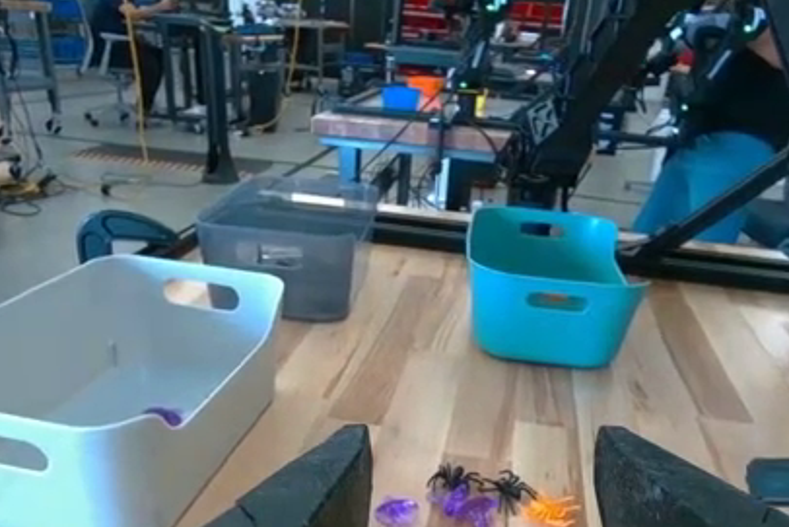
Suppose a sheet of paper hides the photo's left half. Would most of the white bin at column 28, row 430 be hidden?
yes

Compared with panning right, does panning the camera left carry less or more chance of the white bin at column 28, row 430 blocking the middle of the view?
more

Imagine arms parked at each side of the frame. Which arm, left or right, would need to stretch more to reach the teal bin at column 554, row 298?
left

